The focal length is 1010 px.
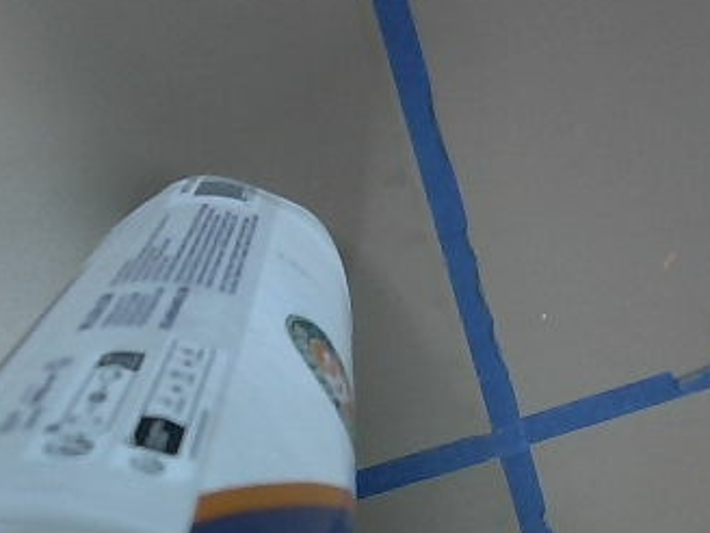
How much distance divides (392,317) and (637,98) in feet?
0.319

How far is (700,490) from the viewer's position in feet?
1.121

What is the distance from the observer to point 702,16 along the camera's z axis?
1.024 feet

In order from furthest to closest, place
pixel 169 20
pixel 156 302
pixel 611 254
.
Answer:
pixel 611 254, pixel 169 20, pixel 156 302

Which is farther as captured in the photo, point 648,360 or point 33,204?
point 648,360

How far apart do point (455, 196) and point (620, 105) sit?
55mm

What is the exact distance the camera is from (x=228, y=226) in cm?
25.8

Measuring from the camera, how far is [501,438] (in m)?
0.333

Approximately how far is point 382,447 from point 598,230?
0.316 ft

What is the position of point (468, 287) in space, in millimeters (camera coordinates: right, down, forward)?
(35, 7, 323)

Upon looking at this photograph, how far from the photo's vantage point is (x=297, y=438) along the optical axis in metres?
0.174

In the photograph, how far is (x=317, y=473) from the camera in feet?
0.558

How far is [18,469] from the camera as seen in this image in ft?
0.459

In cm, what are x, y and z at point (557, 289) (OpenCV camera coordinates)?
(6.3, 0.8, 32.5)

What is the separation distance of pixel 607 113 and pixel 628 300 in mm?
58

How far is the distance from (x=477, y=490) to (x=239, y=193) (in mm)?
128

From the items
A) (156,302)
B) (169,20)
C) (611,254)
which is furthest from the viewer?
(611,254)

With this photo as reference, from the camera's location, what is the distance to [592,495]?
1.114ft

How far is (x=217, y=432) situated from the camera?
0.522 feet

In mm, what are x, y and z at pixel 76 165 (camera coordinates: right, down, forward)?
(-85, -31, 307)

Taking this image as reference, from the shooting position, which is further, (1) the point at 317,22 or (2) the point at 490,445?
(2) the point at 490,445

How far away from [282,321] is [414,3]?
134 millimetres

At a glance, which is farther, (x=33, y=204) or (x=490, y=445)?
(x=490, y=445)
